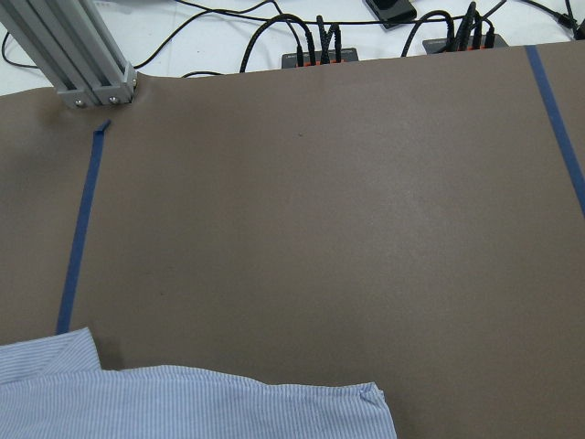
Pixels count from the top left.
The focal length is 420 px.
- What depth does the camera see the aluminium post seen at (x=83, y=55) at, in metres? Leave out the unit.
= 0.348
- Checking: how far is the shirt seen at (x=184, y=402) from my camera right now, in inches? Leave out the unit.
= 11.1
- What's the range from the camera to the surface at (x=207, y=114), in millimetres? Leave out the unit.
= 390
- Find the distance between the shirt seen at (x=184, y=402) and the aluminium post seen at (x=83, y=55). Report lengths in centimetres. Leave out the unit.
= 28.4
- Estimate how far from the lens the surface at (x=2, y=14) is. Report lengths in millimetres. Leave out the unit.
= 309
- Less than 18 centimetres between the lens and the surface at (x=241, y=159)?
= No
